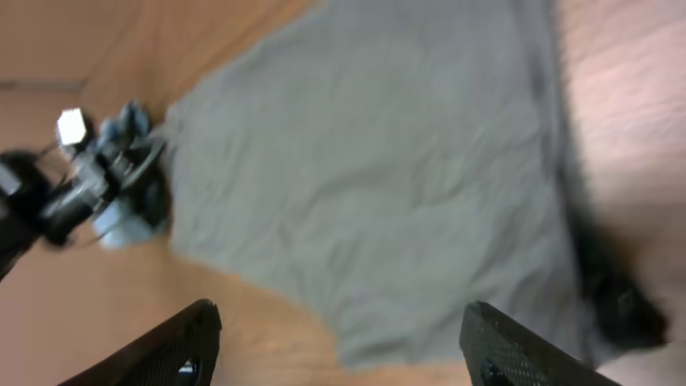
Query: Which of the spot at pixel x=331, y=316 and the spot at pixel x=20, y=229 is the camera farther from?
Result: The spot at pixel x=20, y=229.
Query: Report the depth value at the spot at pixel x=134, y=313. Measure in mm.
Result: 756 mm.
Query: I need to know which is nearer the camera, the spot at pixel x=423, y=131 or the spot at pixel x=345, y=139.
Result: The spot at pixel x=423, y=131.
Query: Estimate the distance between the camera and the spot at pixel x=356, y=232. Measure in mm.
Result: 328 mm.
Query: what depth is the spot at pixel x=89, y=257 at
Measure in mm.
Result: 875 mm.
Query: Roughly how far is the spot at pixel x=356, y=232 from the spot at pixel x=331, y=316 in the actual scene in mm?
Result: 99 mm.
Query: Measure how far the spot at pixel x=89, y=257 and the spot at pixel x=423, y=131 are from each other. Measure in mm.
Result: 949 mm.
